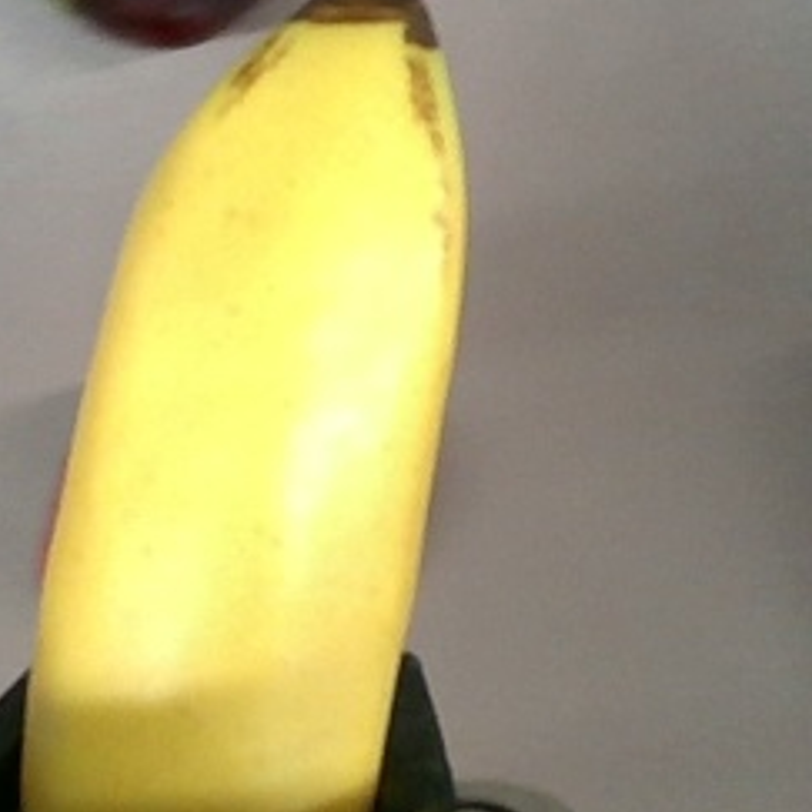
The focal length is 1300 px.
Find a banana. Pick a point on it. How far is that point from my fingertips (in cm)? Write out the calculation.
Where the fingertips would meet: at (213, 768), depth ≈ 16.4 cm
Banana: at (228, 589), depth ≈ 12.1 cm
Forward = object depth − fingertip depth = 12.1 − 16.4 = -4.3 cm
Right of the fingertips ≈ 0.4 cm
Down from the fingertips ≈ -3.3 cm
Total distance = √(forward² + right² + down²) = √((-4.3)² + 0.4² + (-3.3)²) = 5.4 cm
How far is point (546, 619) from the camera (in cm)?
35.0
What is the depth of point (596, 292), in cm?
32.9
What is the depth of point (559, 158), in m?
0.321
